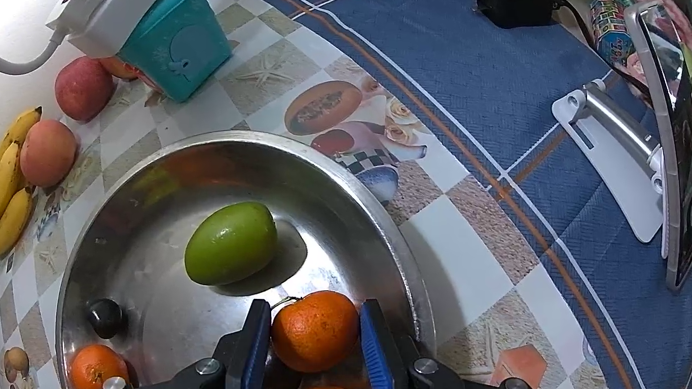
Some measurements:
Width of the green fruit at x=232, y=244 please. around 3.6 centimeters
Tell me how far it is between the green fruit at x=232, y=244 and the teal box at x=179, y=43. around 16.5 centimeters
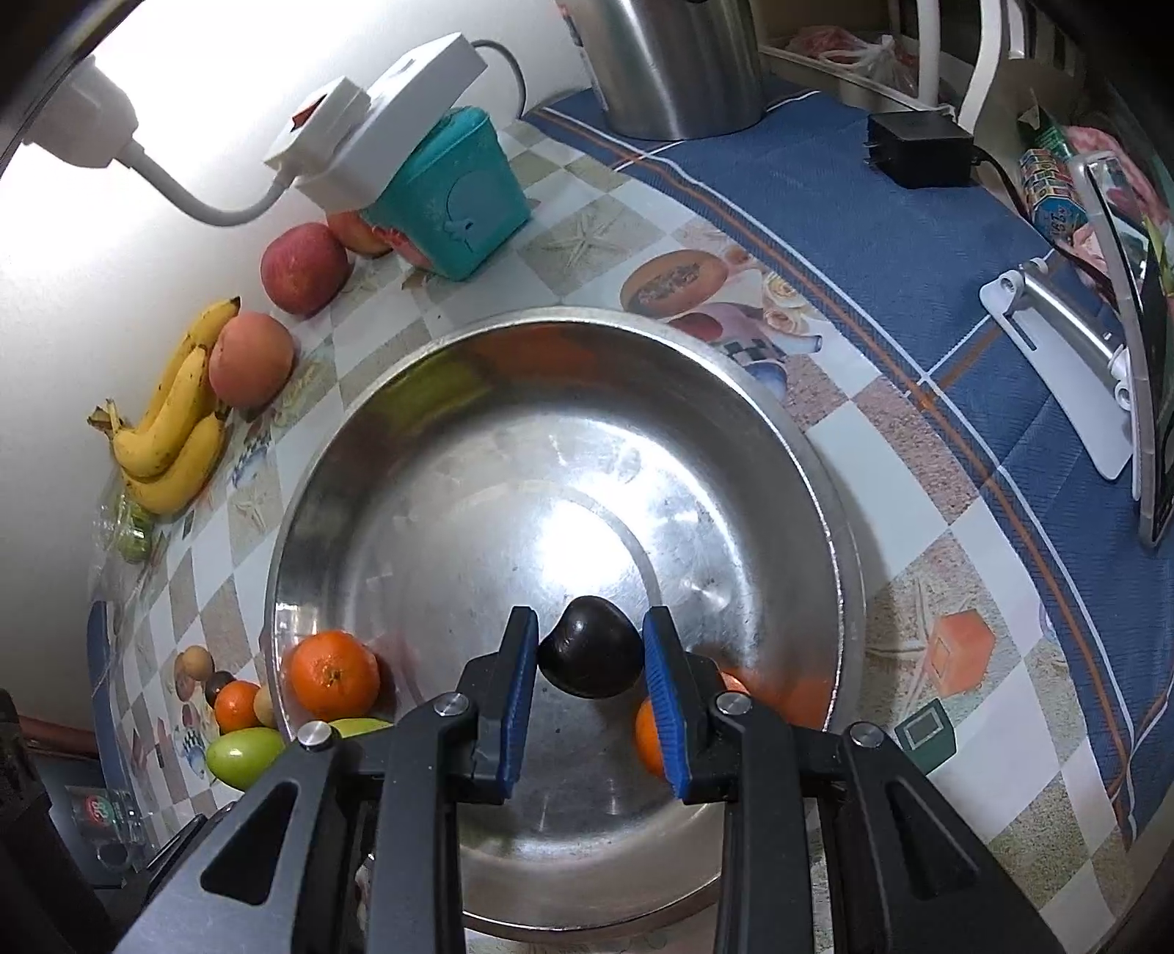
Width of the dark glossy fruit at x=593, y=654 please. around 2.6 centimeters
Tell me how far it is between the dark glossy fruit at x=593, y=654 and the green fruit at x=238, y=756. around 19.2 centimeters
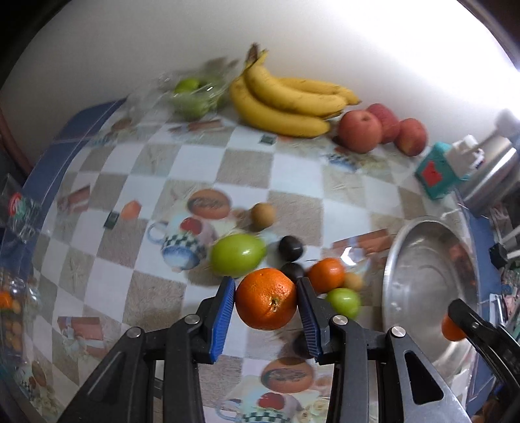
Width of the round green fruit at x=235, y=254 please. around 5.0 centimeters
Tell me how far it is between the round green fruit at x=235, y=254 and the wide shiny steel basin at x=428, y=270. around 26.5 centimeters
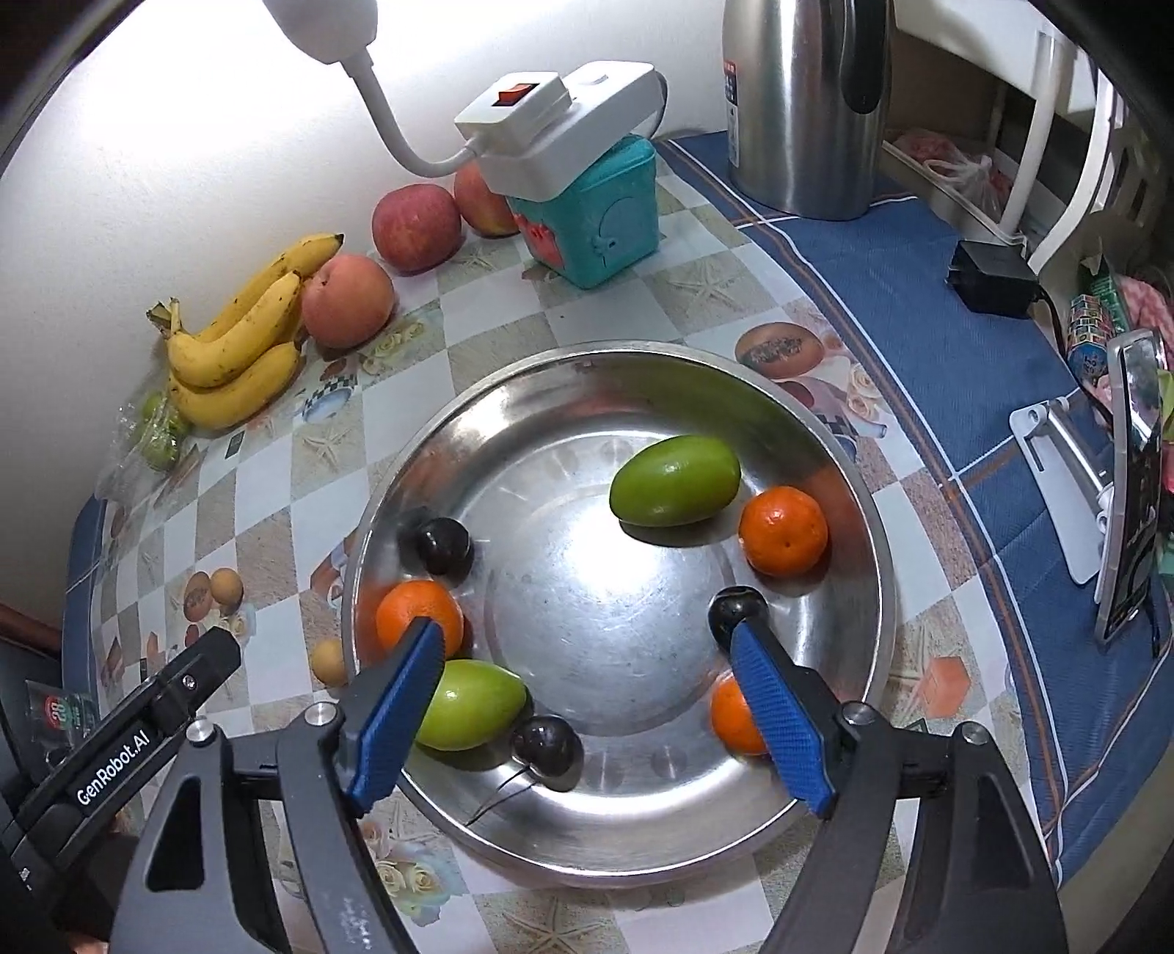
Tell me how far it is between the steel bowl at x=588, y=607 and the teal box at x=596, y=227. around 20.5 centimeters
